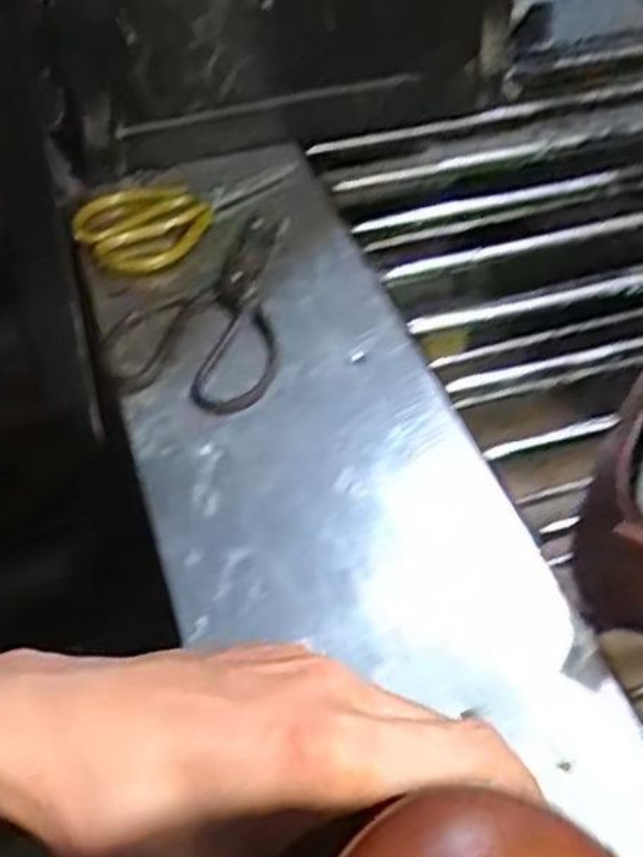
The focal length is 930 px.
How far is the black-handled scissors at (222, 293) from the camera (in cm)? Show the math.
Edge pixels: (107, 359), (285, 219)
Real span across the view: about 16.6 cm
Span in the image = sqrt((285 - 107)^2 + (359 - 219)^2) = 226 px
Distance from the camera = focal length * real span / span in the image = 930 * 16.6 / 226 = 68.3 cm
